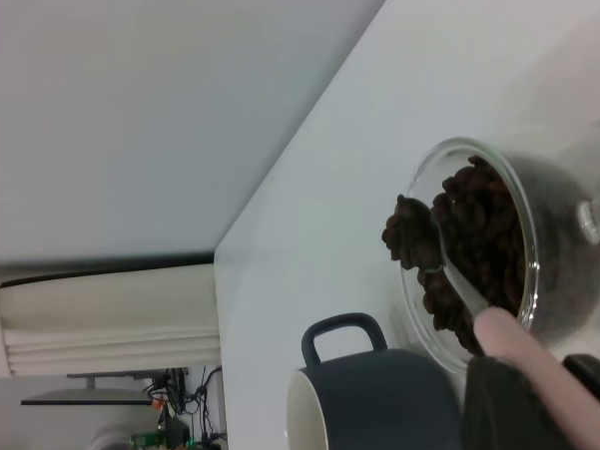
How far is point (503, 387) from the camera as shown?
0.107m

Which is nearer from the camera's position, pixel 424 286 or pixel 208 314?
pixel 424 286

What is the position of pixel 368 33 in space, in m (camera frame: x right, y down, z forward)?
(0.052, -0.145, 0.464)

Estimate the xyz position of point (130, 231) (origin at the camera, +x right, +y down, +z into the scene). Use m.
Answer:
(-0.252, 0.010, 0.901)

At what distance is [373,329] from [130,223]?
541 mm

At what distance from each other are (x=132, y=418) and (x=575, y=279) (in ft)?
9.304

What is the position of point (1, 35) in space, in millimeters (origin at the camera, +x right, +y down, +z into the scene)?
(-219, -140, 451)

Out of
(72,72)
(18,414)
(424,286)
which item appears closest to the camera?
(424,286)

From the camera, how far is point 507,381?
0.110 meters

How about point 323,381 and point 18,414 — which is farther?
point 18,414

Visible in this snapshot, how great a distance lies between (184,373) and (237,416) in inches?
41.52

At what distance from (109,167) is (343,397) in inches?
17.55

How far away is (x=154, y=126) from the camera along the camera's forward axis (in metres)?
0.602

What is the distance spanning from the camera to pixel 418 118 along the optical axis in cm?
39.8

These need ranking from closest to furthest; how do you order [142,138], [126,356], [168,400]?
1. [142,138]
2. [126,356]
3. [168,400]

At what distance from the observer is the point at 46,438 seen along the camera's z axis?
2.685 meters

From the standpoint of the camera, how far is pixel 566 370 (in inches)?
4.75

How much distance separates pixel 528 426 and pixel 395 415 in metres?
0.257

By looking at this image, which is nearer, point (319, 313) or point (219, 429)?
point (319, 313)

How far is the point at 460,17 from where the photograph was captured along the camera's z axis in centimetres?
35.3

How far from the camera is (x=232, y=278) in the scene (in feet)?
2.969

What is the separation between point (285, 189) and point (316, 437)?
324mm

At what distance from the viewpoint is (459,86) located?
356 millimetres
